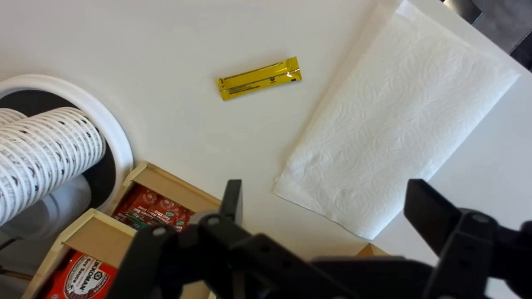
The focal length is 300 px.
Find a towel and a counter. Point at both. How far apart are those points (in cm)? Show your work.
Towel: pixel (395, 137), depth ≈ 39.5 cm
Counter: pixel (175, 37), depth ≈ 38.7 cm
Difference in the image plane ≈ 31.0 cm
Depth difference = 39.5 - 38.7 = 0.8 cm
Straight-line distance = √(difference in the image plane² + depth difference²) = √(31.0² + 0.8²) = 31.0 cm
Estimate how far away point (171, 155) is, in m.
0.450
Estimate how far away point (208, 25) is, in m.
0.377
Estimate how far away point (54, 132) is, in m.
0.367
